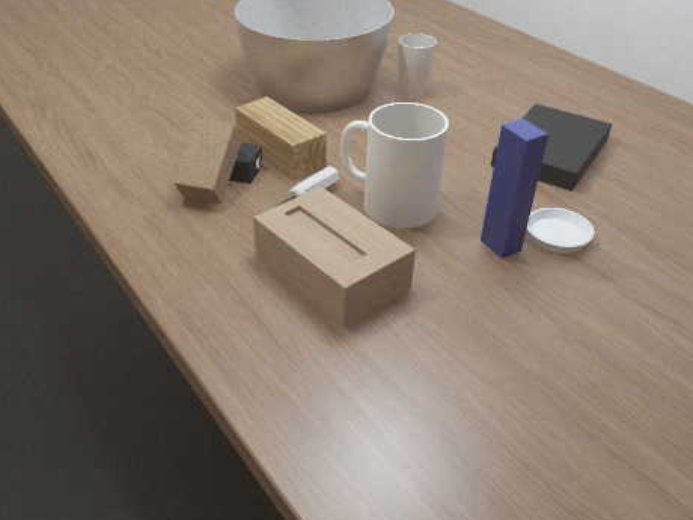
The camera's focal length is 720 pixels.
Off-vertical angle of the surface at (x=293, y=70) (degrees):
12 degrees
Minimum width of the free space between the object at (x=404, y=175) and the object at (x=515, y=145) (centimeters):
6.1 centimetres
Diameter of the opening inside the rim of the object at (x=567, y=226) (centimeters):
6.7 centimetres
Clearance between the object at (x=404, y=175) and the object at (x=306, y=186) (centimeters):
1.9 centimetres
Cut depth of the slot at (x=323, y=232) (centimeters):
0.6 centimetres
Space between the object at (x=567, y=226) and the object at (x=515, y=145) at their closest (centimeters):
1.7 centimetres
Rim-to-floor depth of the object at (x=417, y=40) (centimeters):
7.8 centimetres
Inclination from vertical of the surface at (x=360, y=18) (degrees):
12 degrees
